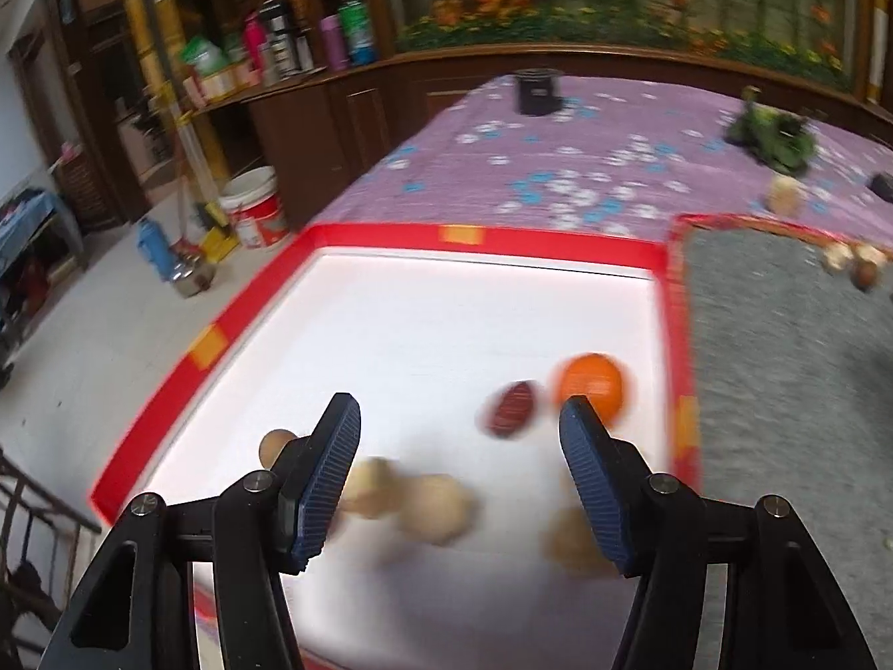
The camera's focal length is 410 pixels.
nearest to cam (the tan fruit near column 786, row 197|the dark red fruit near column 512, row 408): dark red fruit
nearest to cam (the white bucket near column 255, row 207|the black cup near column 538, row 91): black cup
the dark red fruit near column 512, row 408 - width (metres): 0.018
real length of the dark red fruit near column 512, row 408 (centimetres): 2.9
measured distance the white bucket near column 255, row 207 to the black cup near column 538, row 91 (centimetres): 160.3
